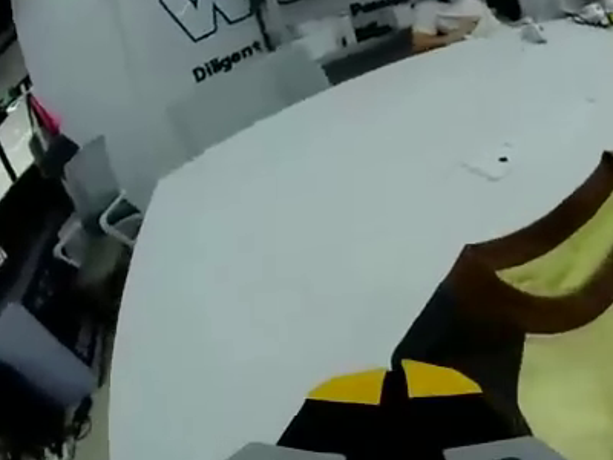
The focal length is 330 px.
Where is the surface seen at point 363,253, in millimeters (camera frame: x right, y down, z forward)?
(48, 20, 269)

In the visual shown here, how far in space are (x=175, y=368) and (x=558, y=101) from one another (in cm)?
56.4

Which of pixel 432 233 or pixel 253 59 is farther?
pixel 253 59

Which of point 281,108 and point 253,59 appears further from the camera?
point 253,59

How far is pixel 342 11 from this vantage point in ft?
7.028

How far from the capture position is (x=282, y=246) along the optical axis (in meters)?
0.327

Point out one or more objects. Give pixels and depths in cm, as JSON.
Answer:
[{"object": "white table", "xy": [316, 220], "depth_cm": 33.8}, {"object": "brown collar", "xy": [563, 272], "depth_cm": 12.5}]

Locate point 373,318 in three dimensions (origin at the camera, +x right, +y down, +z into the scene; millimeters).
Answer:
(44, 61, 217)

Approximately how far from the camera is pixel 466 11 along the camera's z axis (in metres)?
1.299

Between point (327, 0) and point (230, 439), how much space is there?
267.6 centimetres

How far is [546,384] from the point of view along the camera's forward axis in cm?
11.0

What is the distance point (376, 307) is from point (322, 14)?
8.360ft

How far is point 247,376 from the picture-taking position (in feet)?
0.734

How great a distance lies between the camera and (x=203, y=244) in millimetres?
406

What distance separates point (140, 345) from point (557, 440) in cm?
36.7

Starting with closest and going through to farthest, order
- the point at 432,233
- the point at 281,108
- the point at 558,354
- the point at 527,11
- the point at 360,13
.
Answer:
the point at 558,354 → the point at 432,233 → the point at 281,108 → the point at 527,11 → the point at 360,13

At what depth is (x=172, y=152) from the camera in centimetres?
223.0

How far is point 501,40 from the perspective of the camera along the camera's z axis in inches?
26.77
